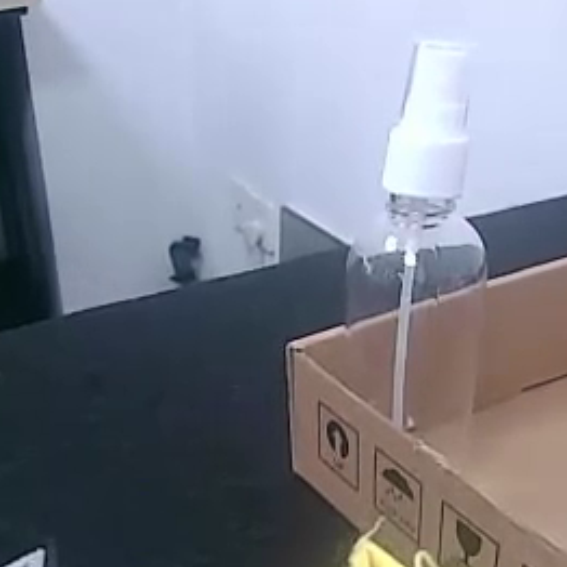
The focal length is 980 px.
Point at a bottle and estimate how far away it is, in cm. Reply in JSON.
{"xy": [416, 269], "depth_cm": 31.1}
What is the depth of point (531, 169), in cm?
99.3
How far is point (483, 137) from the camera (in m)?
1.041
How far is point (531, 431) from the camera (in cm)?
39.5
